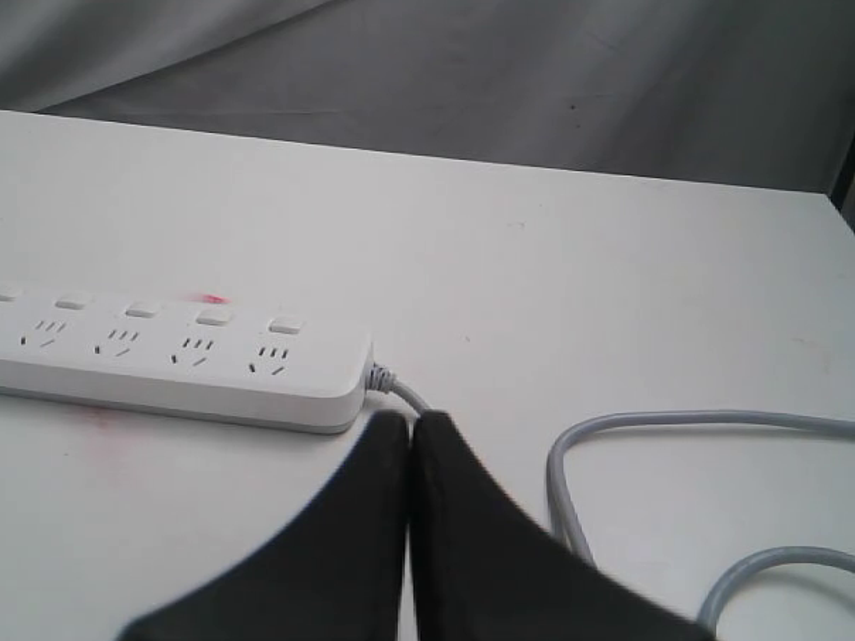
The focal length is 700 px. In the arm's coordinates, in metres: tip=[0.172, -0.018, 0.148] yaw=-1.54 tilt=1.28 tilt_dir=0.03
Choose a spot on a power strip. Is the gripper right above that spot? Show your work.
Power strip: pixel (221, 362)
Spot straight below the gripper: below the image
Error right in the image ~ -0.093 m
Error up in the image ~ 0.206 m
Image right, in the arm's axes = (cos(yaw), sin(yaw)) = (cos(-1.54), sin(-1.54)) = (0.031, -1.000)
Image up, in the arm's axes = (-sin(yaw), cos(yaw)) = (1.000, 0.031)
Move = error right * image right + error up * image up = -0.093 * (0.031, -1.000) + 0.206 * (1.000, 0.031) = (0.203, 0.099) m
New position = tip + move = (0.172, -0.018) + (0.203, 0.099) = (0.375, 0.081) m
Distance to move = sqrt(0.203**2 + 0.099**2) = 0.226 m
Lined up (within 0.02 m)? 0.226 >= 0.02, so no
